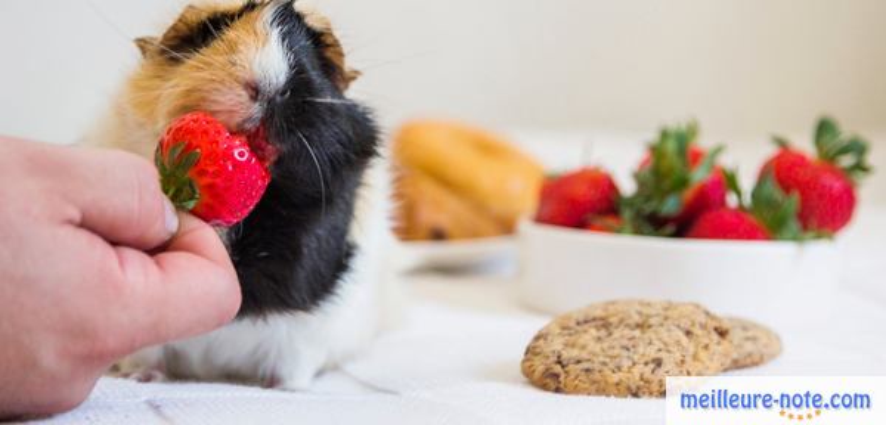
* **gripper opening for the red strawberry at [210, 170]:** 3.1 cm.
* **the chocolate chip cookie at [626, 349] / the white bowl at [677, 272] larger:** The white bowl.
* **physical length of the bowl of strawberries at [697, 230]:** 13.1 cm.
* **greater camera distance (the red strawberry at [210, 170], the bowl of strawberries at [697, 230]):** The bowl of strawberries.
